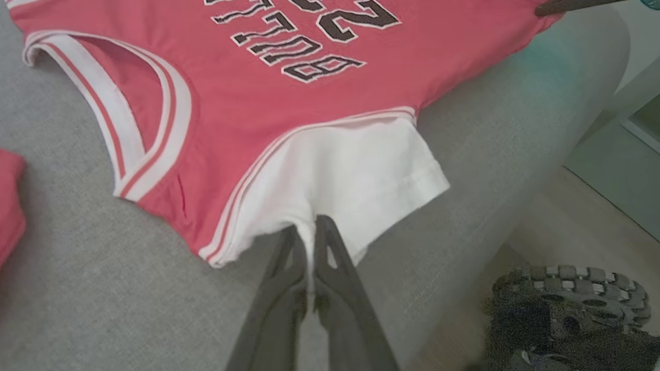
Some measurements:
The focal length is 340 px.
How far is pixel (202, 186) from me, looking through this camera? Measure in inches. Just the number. 7.6
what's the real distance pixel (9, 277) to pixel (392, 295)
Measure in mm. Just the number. 218
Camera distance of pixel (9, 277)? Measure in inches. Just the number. 6.2
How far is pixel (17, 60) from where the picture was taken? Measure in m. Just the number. 0.222
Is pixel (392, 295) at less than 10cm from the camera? No.
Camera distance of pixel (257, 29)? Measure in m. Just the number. 0.280
